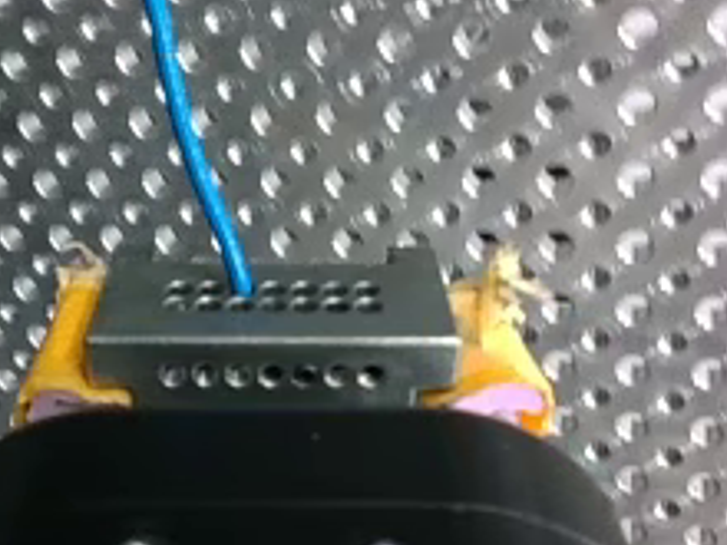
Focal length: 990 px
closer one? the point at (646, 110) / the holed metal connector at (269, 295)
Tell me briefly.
Going with the holed metal connector at (269, 295).
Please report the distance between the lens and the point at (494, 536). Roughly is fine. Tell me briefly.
Around 8 centimetres.
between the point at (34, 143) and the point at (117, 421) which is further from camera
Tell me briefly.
The point at (34, 143), I'd say.
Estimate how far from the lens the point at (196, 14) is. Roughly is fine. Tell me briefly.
Somewhere near 27 centimetres.
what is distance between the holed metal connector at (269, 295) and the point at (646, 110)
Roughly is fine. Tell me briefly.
About 16 centimetres.
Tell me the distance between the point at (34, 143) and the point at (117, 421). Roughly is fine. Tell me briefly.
Estimated: 24 centimetres.
